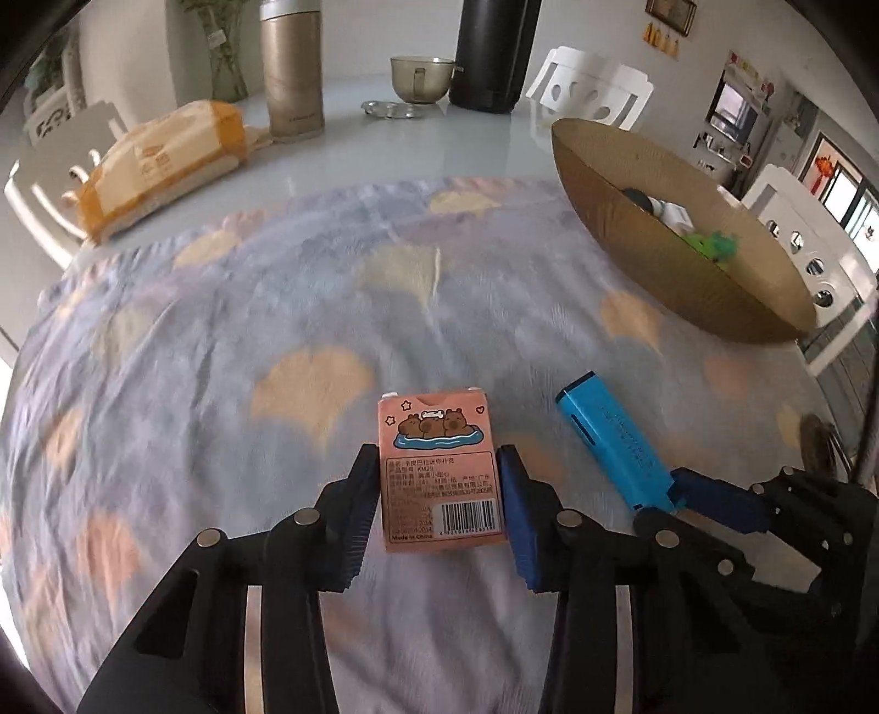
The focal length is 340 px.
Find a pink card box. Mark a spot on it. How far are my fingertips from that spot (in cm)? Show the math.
Where the fingertips would meet: pixel (434, 454), depth ≈ 13.1 cm
Pink card box: pixel (443, 473), depth ≈ 9.9 cm
Ahead = object depth - fingertip depth = 9.9 - 13.1 = -3.2 cm
Right of the fingertips ≈ 0.3 cm
Down from the fingertips ≈ -0.3 cm
Total distance = sqrt(ahead^2 + right^2 + down^2) = sqrt((-3.2)^2 + 0.3^2 + (-0.3)^2) = 3.2 cm
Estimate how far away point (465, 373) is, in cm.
15.4
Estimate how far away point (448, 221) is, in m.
0.22
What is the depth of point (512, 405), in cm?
14.7
